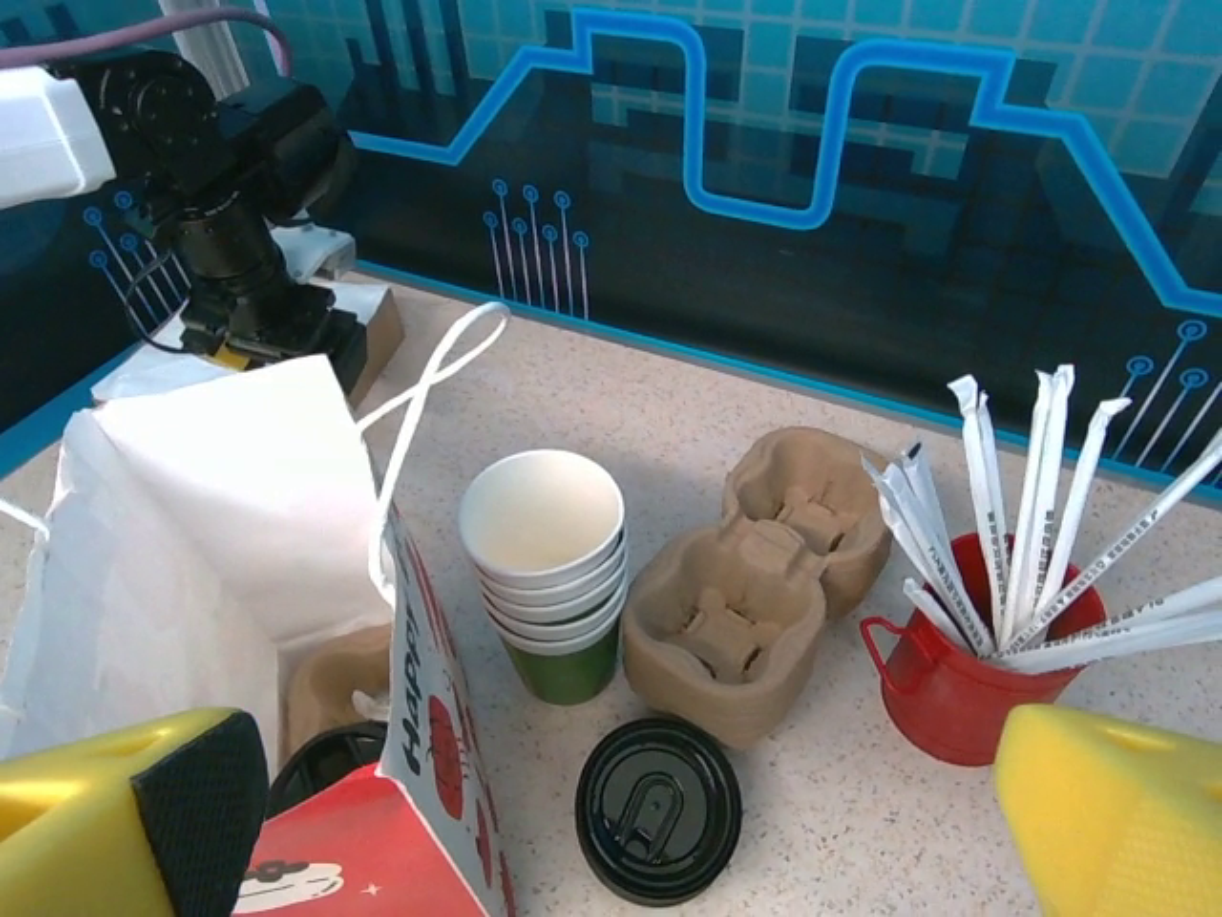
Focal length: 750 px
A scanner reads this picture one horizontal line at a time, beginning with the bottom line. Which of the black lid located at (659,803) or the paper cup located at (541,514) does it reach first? the black lid
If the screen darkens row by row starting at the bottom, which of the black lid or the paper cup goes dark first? the black lid
